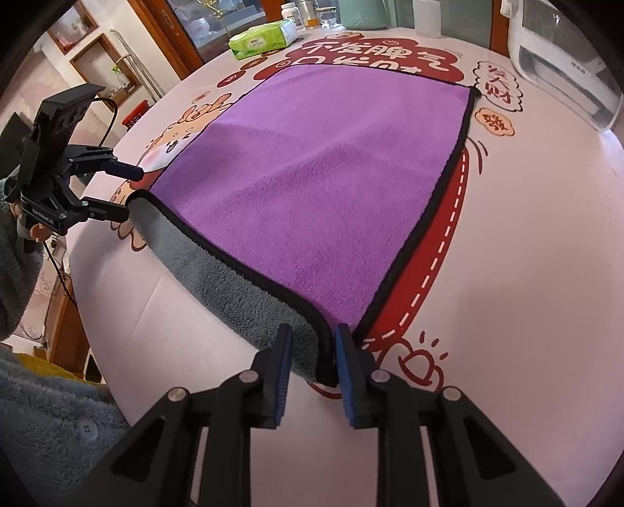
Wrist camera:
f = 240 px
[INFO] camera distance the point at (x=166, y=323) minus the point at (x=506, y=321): 0.057 meters.
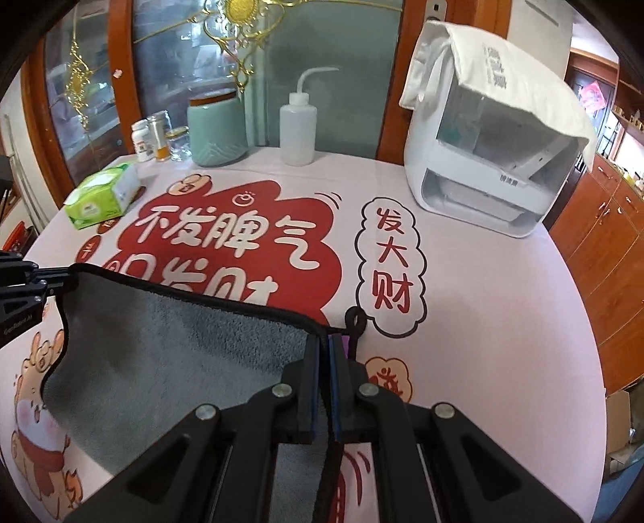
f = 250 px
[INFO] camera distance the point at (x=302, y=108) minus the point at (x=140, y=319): 0.127 meters.
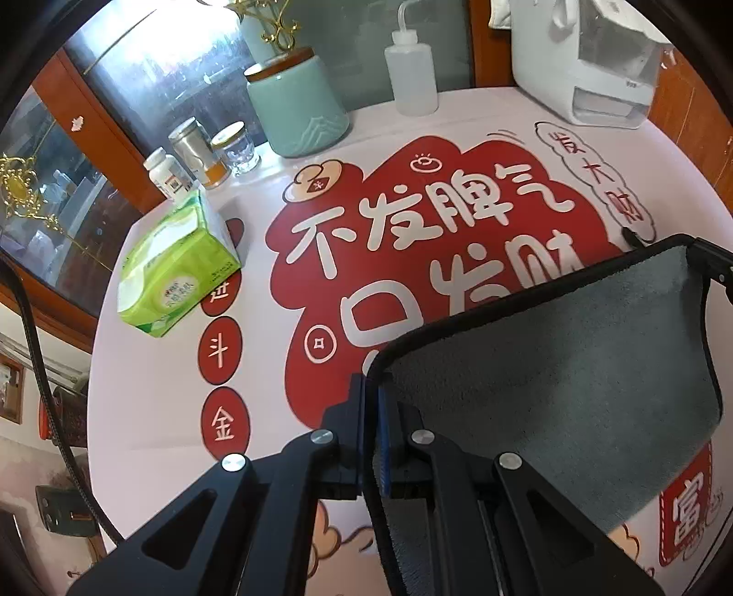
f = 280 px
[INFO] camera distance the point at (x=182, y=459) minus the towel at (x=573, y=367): 0.040 meters.
